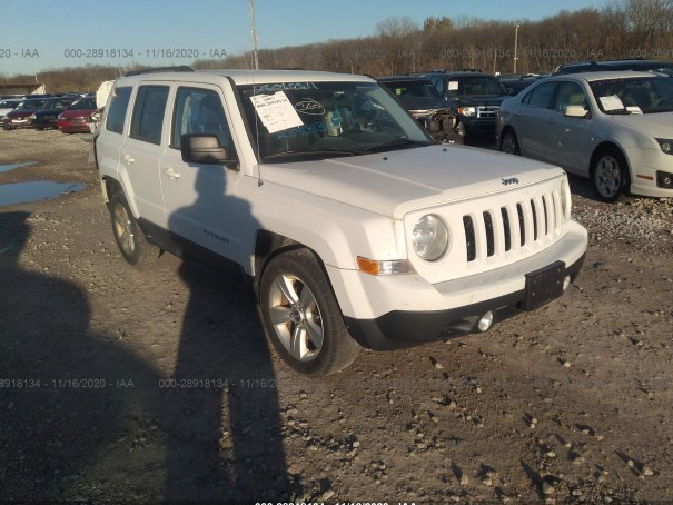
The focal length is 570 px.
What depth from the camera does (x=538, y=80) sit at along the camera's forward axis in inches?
357

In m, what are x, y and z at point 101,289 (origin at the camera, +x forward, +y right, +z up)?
(5.44, -2.25, -0.36)

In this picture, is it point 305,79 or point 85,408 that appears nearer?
point 85,408

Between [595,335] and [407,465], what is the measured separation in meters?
1.99

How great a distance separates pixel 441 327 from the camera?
117 inches

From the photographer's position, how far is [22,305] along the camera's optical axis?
16.9ft

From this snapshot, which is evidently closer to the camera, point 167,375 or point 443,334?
point 443,334

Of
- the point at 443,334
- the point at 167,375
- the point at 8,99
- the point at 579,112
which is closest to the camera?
the point at 443,334

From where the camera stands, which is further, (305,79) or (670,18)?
(670,18)

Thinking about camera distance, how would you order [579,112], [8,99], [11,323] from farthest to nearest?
[8,99]
[579,112]
[11,323]

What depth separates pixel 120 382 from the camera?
3.75 metres

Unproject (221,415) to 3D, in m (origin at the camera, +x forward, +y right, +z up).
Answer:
(3.31, -0.67, -0.95)

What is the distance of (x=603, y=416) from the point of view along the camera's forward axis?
314cm

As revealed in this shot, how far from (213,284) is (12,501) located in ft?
9.46

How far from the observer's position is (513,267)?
3.24 meters

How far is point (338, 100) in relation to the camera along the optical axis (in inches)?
172

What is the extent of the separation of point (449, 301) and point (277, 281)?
1.17m

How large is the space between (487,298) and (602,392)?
103 cm

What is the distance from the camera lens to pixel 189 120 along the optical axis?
14.8 ft

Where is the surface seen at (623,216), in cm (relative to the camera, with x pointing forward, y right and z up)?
(682, 347, 44)

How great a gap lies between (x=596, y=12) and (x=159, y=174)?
52.5 metres

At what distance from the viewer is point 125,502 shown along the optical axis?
266cm

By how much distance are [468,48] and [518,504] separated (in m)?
59.4
